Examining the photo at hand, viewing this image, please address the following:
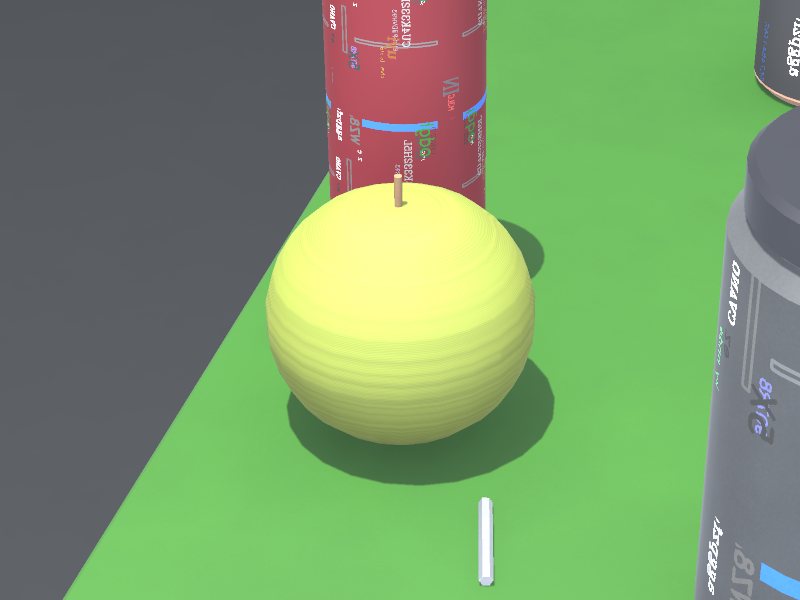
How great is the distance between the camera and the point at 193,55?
7.352 feet

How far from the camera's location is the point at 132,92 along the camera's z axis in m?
2.165

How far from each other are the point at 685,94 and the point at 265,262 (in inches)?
42.35

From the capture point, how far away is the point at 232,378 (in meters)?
0.649

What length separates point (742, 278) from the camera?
0.466m

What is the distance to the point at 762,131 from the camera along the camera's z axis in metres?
0.480

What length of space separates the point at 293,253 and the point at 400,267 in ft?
0.126

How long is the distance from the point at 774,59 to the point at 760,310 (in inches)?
14.17

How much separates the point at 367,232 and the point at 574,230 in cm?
16.3

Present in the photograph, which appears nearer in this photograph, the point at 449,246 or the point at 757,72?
the point at 449,246

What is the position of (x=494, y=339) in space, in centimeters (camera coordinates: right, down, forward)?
(2.8, 1.2, 58.0)

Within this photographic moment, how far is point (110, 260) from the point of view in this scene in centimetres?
186.9

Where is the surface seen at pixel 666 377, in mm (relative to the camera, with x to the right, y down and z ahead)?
(88, 26, 645)

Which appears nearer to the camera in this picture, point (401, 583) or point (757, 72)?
point (401, 583)

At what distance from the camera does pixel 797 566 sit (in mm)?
486

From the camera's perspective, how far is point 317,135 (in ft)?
6.803

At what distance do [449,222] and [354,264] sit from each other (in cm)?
3.3

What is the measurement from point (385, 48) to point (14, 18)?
180.1cm

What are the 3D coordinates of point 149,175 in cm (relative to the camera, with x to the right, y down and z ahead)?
(-25.7, -12.8, 200.7)

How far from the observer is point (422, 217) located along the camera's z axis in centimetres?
58.4
